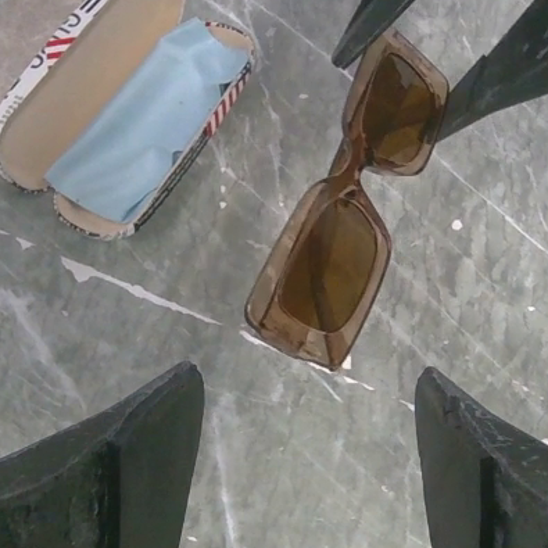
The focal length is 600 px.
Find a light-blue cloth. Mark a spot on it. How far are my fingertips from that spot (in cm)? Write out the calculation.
Where the fingertips would meet: at (306, 375), depth ~ 14.9 cm
Light-blue cloth: at (118, 161), depth ~ 35.4 cm
Forward = object depth - fingertip depth = 35.4 - 14.9 = 20.5 cm
Right of the fingertips ~ -12.0 cm
Down from the fingertips ~ -10.2 cm
Distance = sqrt(forward**2 + right**2 + down**2) = sqrt(20.5**2 + (-12.0)**2 + (-10.2)**2) = 25.9 cm
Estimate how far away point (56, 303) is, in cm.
34.1
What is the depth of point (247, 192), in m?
0.371
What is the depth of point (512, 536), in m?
0.070
